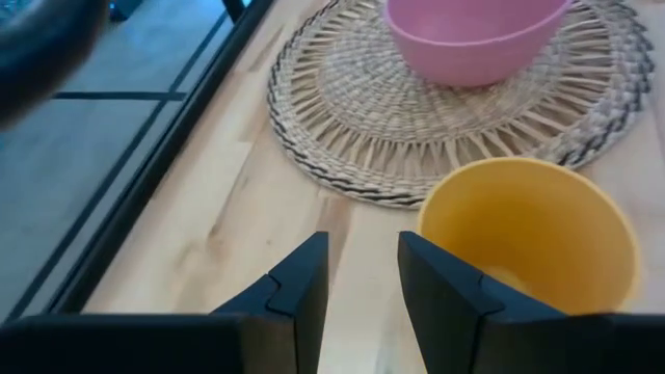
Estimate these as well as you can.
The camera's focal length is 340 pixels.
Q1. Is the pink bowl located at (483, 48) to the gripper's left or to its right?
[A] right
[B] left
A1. [A]

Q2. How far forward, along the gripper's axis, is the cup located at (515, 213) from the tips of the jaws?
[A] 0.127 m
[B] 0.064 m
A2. [B]

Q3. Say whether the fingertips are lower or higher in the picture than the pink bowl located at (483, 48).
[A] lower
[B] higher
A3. [A]

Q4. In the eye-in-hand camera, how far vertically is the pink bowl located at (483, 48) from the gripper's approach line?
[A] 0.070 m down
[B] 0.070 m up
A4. [B]

